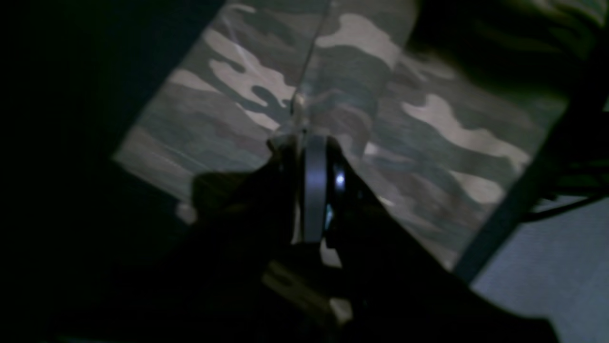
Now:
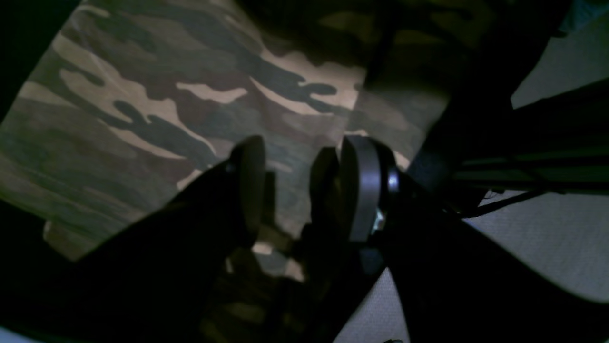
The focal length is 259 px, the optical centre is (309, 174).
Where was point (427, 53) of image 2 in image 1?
[549, 59]
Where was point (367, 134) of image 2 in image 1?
[489, 132]
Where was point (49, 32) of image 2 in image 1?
[198, 23]
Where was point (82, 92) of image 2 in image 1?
[226, 79]
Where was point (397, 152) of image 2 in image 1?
[519, 149]
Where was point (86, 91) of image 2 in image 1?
[230, 79]
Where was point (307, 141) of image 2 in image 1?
[433, 135]
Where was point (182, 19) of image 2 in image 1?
[321, 17]
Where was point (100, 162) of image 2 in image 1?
[238, 145]
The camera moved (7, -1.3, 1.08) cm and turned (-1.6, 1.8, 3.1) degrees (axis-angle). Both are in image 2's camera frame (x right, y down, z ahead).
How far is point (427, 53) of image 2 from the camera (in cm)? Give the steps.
Same point in image 1: (549, 59)
Lens distortion: small
Without the rotation = (549, 59) rotated by (1.6, -1.8, -3.1) degrees = (531, 41)
Parallax in x = 531 - 427 = 104 px
Pixels from centre = 531 - 309 = 222 px
Depth = (focal length * move right - pixels from centre * move ahead) / parallax = (259 * 7 - 222 * 1.08) / 104 = (1813 - 239.76) / 104 = 1573.24 / 104 = 15.1 cm
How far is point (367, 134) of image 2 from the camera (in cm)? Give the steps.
Same point in image 1: (489, 132)
Lens distortion: small
Without the rotation = (489, 132) rotated by (1.6, -1.8, -3.1) degrees = (475, 116)
Parallax in x = 475 - 367 = 108 px
Pixels from centre = 475 - 309 = 166 px
Depth = (focal length * move right - pixels from centre * move ahead) / parallax = (259 * 7 - 166 * 1.08) / 108 = (1813 - 179.28) / 108 = 1633.72 / 108 = 15.1 cm
